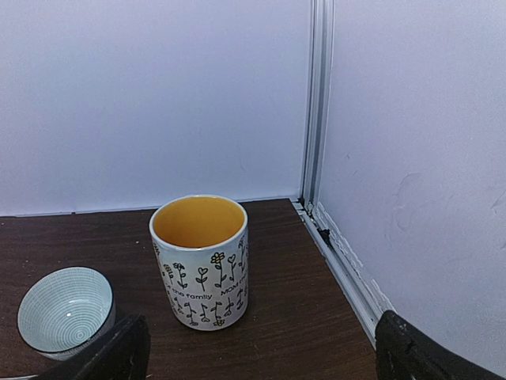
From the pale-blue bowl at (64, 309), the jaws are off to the right as seen in the photo.
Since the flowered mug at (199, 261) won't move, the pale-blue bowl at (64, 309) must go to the right in the image to meet it.
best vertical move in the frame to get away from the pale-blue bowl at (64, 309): up
